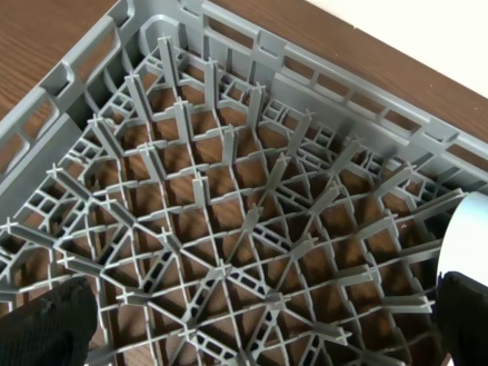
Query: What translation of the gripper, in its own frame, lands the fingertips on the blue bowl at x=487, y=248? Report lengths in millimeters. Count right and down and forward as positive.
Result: +188, +120, +167
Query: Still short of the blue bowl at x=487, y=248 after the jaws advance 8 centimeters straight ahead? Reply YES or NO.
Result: YES
